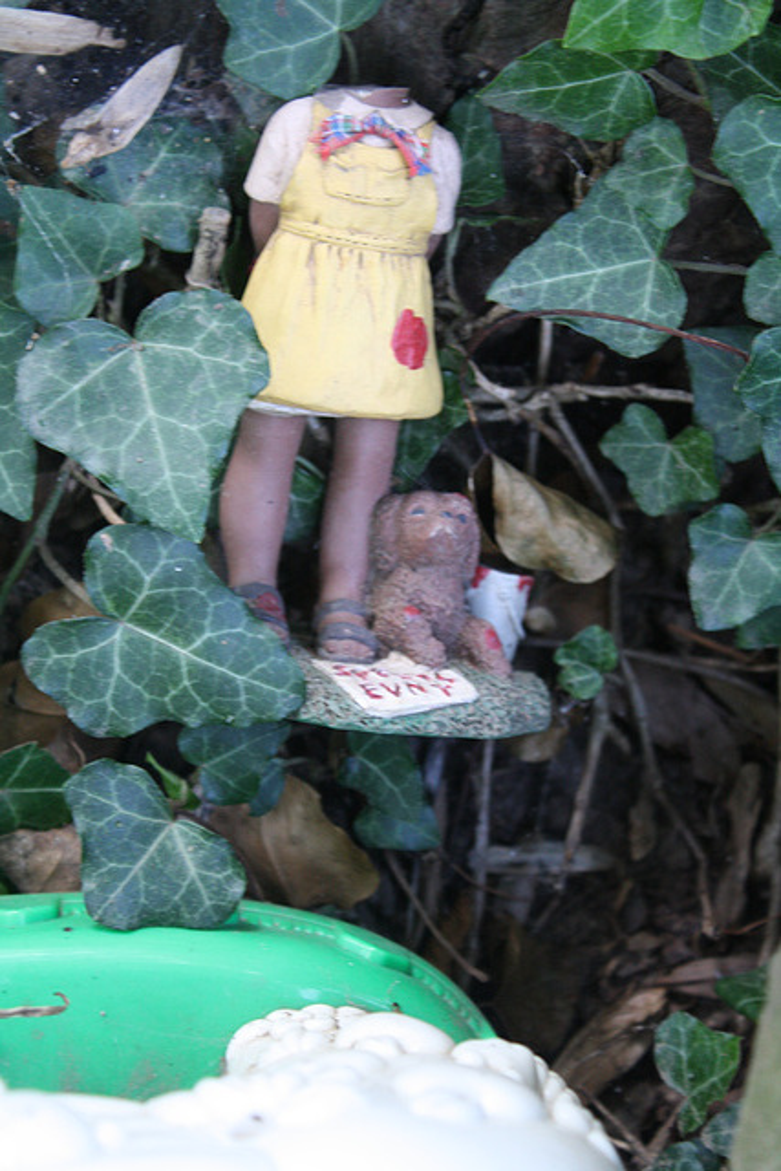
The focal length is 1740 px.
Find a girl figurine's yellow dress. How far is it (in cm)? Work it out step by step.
Position in the image: (350, 286)
Edges: (328, 110), (350, 414)
Apparent span = sqrt((350 - 328)**2 + (414 - 110)**2) = 305 px
True span ~ 7.0 cm
Distance from the camera = focal length * true span / apparent span = 1740 * 7.0 / 305 = 39.9 cm
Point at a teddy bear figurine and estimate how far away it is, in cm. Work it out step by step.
Position in the image: (428, 580)
Edges: (406, 494), (449, 657)
Apparent span = sqrt((449 - 406)**2 + (657 - 494)**2) = 169 px
True span ~ 4.1 cm
Distance from the camera = focal length * true span / apparent span = 1740 * 4.1 / 169 = 42.2 cm
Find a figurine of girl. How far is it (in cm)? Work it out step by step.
Position in the image: (335, 333)
Edges: (286, 641), (368, 86)
Apparent span = sqrt((368 - 286)**2 + (641 - 86)**2) = 561 px
True span ~ 12.9 cm
Distance from the camera = focal length * true span / apparent span = 1740 * 12.9 / 561 = 40.0 cm
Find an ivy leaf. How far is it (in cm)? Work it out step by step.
Position in the image: (161, 643)
Edges: (41, 628), (300, 679)
Apparent span = sqrt((300 - 41)**2 + (679 - 628)**2) = 264 px
True span ~ 6.0 cm
Distance from the camera = focal length * true span / apparent span = 1740 * 6.0 / 264 = 39.5 cm
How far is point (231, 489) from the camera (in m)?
0.420
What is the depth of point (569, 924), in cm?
52.9
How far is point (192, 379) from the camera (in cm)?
38.2
